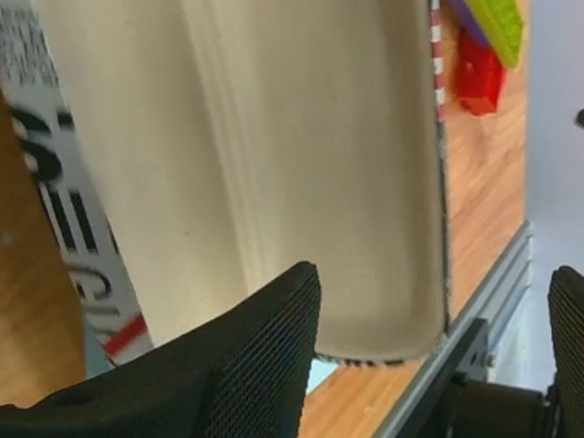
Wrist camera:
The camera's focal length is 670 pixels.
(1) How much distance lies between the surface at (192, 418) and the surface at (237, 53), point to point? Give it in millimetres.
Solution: 113 mm
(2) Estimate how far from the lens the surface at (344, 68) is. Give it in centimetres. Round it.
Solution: 17 cm
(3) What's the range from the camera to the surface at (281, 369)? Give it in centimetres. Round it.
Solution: 12 cm
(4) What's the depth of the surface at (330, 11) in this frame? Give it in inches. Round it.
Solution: 6 in
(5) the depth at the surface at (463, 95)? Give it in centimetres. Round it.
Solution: 40 cm
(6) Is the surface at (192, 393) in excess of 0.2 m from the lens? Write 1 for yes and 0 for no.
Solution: 0
